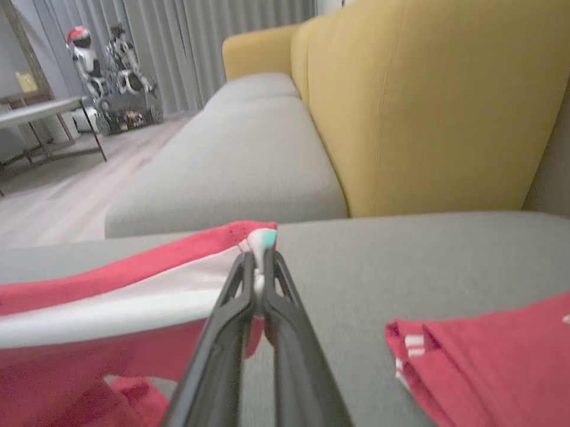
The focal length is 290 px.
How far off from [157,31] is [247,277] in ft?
13.186

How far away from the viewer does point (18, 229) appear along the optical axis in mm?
1348

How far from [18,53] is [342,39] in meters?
3.574

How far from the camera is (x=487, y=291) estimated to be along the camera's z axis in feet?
0.983

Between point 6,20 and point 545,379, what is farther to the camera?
point 6,20

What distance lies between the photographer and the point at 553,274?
1.046 ft

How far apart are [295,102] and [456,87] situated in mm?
1006

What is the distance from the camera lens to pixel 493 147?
0.511 meters

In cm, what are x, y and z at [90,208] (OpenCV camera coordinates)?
(-104.2, -3.1, 147.3)

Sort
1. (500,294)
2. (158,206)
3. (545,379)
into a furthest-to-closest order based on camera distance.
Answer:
(158,206) > (500,294) > (545,379)

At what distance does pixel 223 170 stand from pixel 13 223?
150.0 centimetres

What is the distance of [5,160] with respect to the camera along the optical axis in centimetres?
210.8

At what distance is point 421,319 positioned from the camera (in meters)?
0.271

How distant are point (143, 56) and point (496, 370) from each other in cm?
409.5

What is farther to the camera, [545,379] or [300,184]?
[300,184]

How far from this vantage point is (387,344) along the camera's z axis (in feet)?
0.823

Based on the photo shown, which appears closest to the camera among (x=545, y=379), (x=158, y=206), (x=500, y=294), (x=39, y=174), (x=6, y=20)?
(x=545, y=379)

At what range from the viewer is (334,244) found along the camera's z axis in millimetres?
388

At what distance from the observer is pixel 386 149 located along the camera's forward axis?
1.728ft

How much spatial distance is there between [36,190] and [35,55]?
1849mm

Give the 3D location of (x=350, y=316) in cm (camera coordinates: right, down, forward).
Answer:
(6.1, 9.8, 27.7)

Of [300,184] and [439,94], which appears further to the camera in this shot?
[300,184]

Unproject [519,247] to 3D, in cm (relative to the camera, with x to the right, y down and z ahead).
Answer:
(27.8, 4.1, 36.5)
